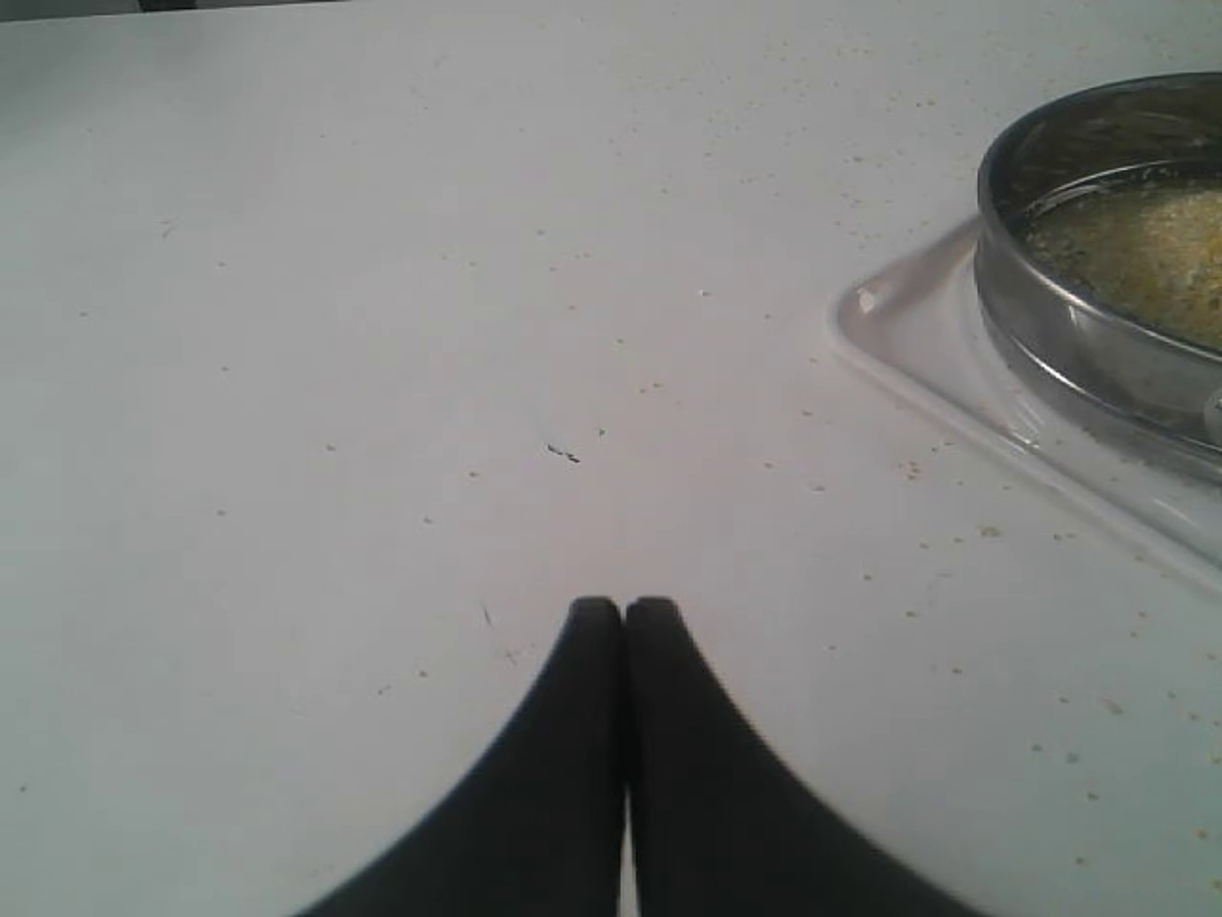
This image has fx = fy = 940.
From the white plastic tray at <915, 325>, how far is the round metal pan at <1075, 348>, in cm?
roughly 7.3 cm

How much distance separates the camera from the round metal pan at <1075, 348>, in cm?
roughly 29.8 cm

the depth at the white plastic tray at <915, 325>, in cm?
roughly 36.4 cm

